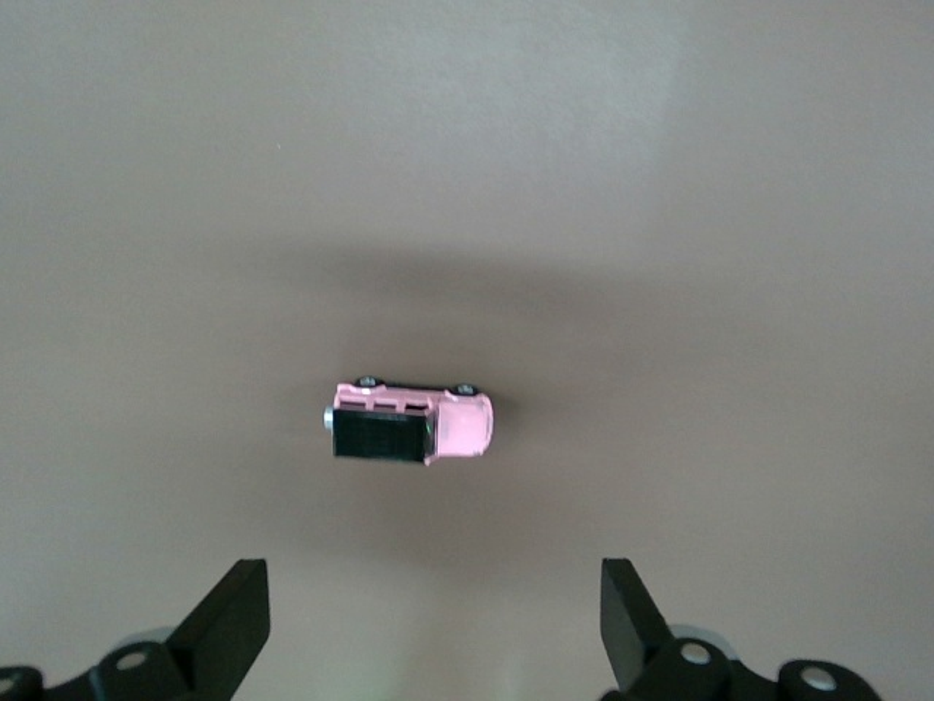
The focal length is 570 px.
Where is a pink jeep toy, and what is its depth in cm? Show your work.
Pixel: (381, 419)
Edge pixels: (405, 459), (411, 386)
Apparent span = √((411 - 405)² + (459 - 386)²) = 73 px
True span ≈ 5.9 cm
Distance = focal length · true span / apparent span = 570 · 5.9 / 73 = 46.1 cm
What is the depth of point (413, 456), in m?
0.435
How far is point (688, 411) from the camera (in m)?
0.466
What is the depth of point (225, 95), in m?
0.401
